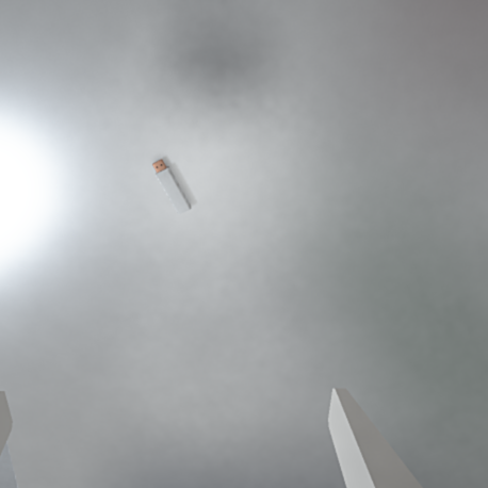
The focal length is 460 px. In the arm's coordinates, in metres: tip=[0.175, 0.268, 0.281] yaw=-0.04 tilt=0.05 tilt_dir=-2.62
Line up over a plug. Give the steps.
Plug: pixel (172, 186)
Spot straight below the gripper: (203, 156)
Offset right in the image ~ -0.022 m
Offset up in the image ~ -0.020 m
Image right, in the arm's axes = (cos(yaw), sin(yaw)) = (cos(-0.04), sin(-0.04)) = (0.999, -0.040)
Image up, in the arm's axes = (-sin(yaw), cos(yaw)) = (0.040, 0.999)
Move = offset right * image right + offset up * image up = -0.022 * (0.999, -0.040) + (-0.020) * (0.040, 0.999) = (-0.023, -0.019) m
Goal = tip + move = (0.175, 0.268) + (-0.023, -0.019) = (0.152, 0.249) m
Length of the move = sqrt((-0.023)**2 + (-0.019)**2) = 0.030 m
Lined up to begin with (within 0.02 m)? 0.030 >= 0.02, so no
